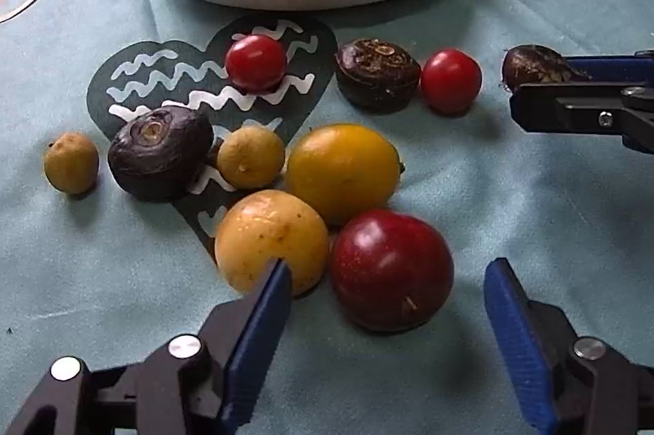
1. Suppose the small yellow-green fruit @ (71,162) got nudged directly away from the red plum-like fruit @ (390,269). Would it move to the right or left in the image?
left
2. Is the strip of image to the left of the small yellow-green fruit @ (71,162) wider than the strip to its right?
no
